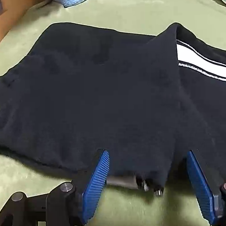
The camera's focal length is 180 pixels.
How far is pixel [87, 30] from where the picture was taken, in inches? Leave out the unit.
11.0
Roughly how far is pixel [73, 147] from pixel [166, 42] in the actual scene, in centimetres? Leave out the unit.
16.4
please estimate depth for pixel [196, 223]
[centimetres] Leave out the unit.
11.8
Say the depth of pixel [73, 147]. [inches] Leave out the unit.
6.3
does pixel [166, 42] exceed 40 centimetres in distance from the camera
no
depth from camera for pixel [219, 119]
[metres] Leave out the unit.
0.167
